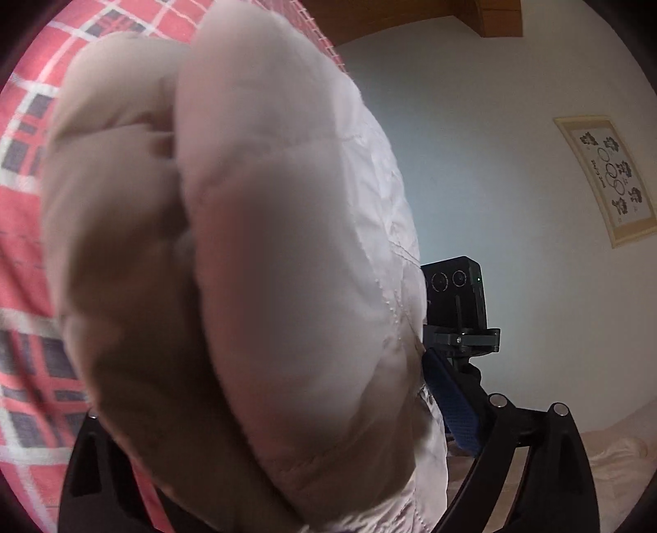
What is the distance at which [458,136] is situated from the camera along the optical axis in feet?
3.90

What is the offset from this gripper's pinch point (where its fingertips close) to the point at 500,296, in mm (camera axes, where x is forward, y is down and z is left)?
(933, 55, -873)

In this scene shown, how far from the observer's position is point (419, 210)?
127.5cm

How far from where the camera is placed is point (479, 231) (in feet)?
3.69

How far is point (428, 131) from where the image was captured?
1.28 m

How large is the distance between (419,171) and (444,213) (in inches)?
11.49

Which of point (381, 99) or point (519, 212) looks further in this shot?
point (381, 99)

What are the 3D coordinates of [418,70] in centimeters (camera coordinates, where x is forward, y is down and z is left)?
(132.4, -156.6, -67.6)

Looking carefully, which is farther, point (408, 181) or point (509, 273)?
point (408, 181)

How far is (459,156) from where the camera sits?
1.19 m

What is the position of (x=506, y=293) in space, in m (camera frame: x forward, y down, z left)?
(1.049, 0.075, -0.902)

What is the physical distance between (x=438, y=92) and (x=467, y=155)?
0.56 m

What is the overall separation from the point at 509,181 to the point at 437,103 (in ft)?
2.33

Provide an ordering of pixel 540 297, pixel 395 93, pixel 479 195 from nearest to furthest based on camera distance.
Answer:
pixel 540 297
pixel 479 195
pixel 395 93

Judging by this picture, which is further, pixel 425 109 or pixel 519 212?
pixel 425 109

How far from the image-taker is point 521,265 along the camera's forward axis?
101.3cm

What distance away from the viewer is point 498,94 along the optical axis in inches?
41.12

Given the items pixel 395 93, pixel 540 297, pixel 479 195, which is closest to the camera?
pixel 540 297

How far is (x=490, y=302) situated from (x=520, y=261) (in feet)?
0.89

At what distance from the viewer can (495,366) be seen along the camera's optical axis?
1051mm

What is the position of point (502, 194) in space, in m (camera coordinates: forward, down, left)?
(1.067, -0.454, -0.938)

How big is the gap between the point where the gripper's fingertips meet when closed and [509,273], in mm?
1298

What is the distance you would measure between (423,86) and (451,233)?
3.675ft

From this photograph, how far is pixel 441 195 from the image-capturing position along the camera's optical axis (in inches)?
48.30

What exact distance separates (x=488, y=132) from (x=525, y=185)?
0.40 meters
